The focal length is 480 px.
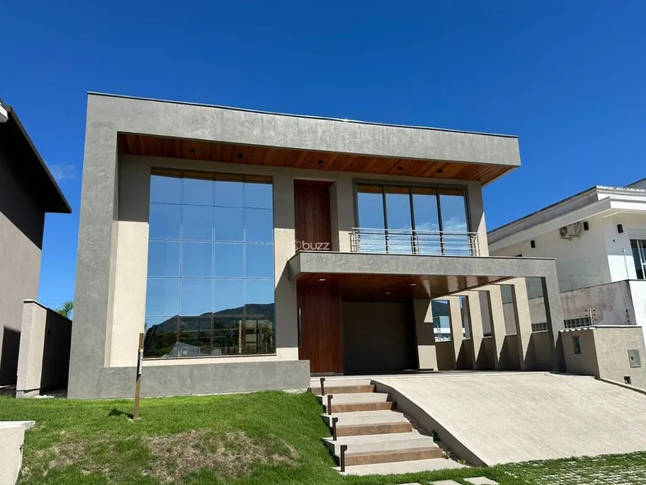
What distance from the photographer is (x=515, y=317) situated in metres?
17.6

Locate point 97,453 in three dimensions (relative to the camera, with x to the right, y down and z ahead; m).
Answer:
(-3.47, 3.24, 7.31)

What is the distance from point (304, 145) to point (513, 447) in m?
9.65

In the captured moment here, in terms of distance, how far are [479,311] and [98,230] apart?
49.7 feet

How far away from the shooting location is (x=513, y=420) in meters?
10.3

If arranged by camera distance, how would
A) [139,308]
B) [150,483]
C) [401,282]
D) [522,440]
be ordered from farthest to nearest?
1. [401,282]
2. [139,308]
3. [522,440]
4. [150,483]

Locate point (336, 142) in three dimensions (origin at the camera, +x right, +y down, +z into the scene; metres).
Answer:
(0.43, -3.08, 15.01)

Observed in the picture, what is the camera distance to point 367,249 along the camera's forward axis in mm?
16266

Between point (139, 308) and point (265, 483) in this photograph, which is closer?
point (265, 483)

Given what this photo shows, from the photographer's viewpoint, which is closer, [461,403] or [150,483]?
[150,483]

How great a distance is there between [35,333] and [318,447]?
306 inches

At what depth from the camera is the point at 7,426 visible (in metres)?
6.59

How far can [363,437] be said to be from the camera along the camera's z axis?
31.5 feet

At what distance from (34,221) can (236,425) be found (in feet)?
44.4

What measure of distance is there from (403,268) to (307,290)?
358cm

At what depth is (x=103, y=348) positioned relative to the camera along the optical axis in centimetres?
1177

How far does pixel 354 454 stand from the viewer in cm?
871

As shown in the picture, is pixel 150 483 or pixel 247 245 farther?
pixel 247 245

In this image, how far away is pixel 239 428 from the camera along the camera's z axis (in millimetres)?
8520

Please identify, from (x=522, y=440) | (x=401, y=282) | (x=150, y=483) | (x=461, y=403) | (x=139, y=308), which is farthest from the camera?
(x=401, y=282)

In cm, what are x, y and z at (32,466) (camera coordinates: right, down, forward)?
(-421, 324, 686)

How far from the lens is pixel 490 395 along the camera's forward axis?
11.7 metres

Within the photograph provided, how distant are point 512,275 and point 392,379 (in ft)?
18.6
